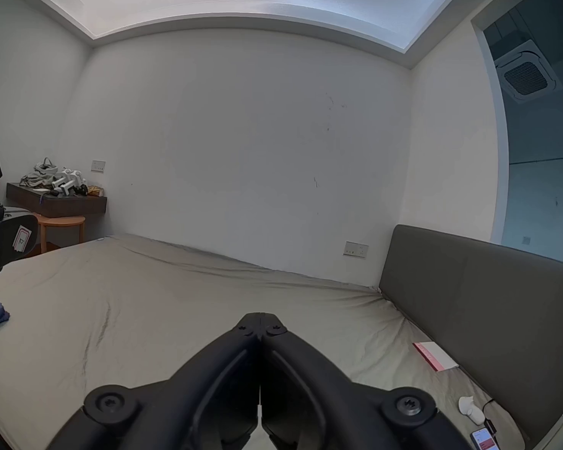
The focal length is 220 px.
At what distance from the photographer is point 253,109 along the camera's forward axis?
138.9cm

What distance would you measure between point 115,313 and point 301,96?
5.426ft

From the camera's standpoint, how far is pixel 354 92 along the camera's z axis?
1394mm

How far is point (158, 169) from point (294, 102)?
1107 mm

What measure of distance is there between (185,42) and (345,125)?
60.41 inches

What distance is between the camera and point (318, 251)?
1500 mm

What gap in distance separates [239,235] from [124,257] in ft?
2.523

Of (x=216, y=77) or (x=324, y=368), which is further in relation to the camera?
(x=216, y=77)

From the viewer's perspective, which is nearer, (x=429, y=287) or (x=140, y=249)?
(x=429, y=287)

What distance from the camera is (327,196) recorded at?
146.5cm

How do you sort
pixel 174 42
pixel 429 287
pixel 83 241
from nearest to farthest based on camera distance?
pixel 429 287
pixel 83 241
pixel 174 42

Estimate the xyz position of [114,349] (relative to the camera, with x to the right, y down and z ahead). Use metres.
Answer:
(-0.444, 0.344, 0.406)

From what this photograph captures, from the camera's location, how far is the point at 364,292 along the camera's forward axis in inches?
53.72

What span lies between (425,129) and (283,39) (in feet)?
4.235

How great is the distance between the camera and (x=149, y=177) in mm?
1411

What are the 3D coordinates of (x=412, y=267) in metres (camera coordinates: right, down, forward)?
(0.788, 0.251, 1.135)

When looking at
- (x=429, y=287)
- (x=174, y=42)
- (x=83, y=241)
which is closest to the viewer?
(x=429, y=287)

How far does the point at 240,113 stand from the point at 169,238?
105.3 centimetres

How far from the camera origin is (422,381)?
51.9 centimetres

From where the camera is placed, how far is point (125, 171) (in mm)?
1399

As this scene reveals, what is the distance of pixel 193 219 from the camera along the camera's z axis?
1.453m

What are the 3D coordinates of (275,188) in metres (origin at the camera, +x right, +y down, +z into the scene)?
(-0.040, -0.249, 1.450)
